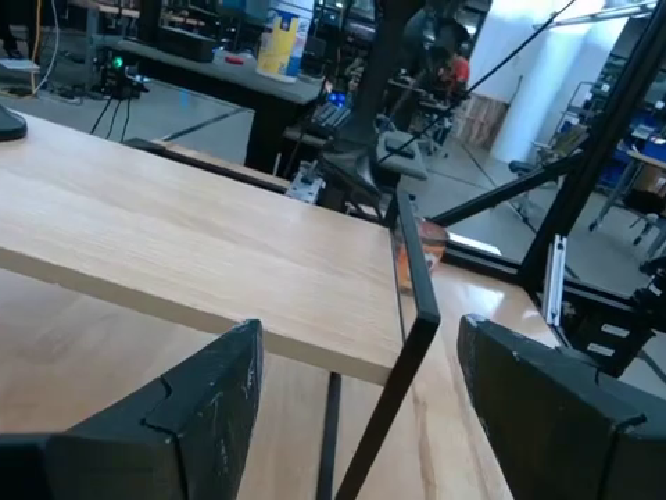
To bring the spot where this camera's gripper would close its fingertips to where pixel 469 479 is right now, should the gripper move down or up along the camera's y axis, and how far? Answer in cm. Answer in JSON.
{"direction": "down", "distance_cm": 16.3}

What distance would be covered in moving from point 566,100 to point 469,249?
3963 mm

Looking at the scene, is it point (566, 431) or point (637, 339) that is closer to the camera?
point (566, 431)

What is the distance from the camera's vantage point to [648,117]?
3828 millimetres

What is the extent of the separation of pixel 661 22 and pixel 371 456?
744 mm

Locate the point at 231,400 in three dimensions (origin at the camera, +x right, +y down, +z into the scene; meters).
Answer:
(-0.018, 0.027, 0.079)

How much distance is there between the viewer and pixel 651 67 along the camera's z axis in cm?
66.7

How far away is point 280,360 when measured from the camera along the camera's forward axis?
1.371ft

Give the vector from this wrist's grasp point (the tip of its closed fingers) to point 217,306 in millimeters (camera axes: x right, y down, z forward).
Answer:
(-61, 7, 103)

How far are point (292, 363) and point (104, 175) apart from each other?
22.8 centimetres

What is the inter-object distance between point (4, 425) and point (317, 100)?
1025 mm

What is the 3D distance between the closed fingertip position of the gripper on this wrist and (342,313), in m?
0.132

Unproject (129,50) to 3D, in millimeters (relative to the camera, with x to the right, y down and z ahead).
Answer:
(-479, -469, 1037)

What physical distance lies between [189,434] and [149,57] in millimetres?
1160

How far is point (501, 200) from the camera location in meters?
0.738

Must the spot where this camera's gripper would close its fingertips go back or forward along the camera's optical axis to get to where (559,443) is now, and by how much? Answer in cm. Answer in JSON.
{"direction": "back", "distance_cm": 3.9}

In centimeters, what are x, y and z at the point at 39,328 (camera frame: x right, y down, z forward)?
(-24.4, 6.5, 36.0)

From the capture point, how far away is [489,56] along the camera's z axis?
430.7cm

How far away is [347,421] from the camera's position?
0.375 metres

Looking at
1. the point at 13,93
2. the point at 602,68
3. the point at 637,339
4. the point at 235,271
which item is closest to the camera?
the point at 235,271

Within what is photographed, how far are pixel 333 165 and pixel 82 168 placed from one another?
1.575ft

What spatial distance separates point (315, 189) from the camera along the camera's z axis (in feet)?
2.687

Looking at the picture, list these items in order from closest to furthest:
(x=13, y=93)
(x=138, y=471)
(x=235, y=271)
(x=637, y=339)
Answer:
1. (x=138, y=471)
2. (x=235, y=271)
3. (x=637, y=339)
4. (x=13, y=93)

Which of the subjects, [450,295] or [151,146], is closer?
[450,295]

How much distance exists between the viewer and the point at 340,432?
36.2 cm

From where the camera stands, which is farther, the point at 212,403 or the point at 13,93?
the point at 13,93

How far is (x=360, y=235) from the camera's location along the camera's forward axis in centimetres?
34.8
